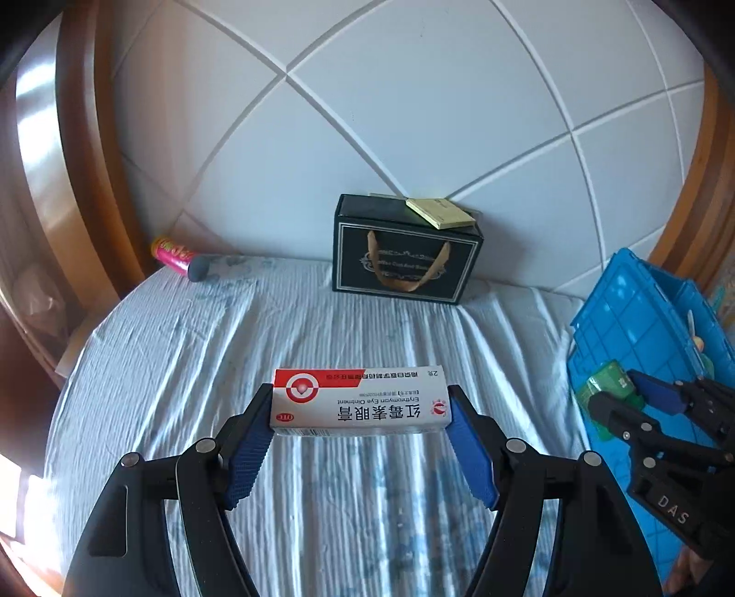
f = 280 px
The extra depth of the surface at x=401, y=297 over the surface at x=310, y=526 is 30.9 cm.
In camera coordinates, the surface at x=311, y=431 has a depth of 10.1 cm.
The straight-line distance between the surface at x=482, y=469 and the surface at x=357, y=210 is 49.3 cm.
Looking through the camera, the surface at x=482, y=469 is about 6.9 cm away.
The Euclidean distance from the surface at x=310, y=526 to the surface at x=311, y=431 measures 31.6 cm.
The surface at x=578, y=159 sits 43.1 cm from the camera.
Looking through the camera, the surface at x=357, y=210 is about 49.9 cm away.
